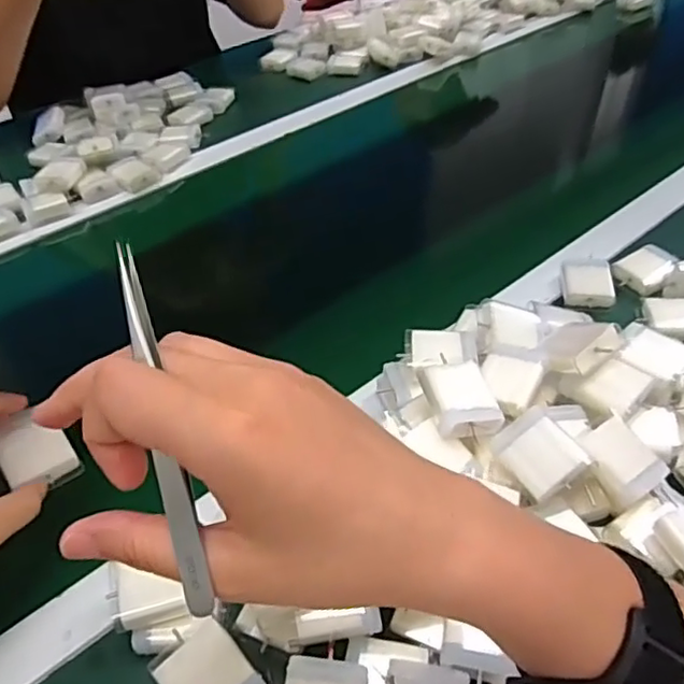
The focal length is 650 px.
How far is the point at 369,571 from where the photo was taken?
200 mm

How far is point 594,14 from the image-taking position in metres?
1.17

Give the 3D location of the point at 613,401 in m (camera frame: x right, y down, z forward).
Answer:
(0.175, 0.039, 0.422)

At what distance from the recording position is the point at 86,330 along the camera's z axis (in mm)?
1005

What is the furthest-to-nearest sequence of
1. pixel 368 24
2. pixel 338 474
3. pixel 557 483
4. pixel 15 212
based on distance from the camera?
pixel 368 24, pixel 15 212, pixel 557 483, pixel 338 474

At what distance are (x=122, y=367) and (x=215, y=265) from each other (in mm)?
873

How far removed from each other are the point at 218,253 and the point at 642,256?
64.6 cm

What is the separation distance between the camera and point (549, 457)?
1.280 feet

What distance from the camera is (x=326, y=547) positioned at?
0.20m

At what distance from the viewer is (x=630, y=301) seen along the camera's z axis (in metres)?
0.56

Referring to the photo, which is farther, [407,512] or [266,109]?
[266,109]

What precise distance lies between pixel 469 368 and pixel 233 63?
0.81m

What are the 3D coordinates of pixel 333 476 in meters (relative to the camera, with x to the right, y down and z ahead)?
(-0.002, 0.041, 0.197)

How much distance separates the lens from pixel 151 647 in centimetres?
36.8

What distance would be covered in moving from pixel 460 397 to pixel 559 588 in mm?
190

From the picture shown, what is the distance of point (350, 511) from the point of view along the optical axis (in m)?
0.20

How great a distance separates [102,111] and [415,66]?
1.498ft

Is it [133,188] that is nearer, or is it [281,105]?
[133,188]

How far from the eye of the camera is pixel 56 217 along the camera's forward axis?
729 mm

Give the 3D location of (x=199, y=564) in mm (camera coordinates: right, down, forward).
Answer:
(-44, 69, 204)

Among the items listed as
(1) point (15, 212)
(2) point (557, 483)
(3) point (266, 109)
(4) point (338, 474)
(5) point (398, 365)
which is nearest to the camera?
(4) point (338, 474)

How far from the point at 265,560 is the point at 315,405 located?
49mm

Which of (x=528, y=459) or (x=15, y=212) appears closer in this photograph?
(x=528, y=459)
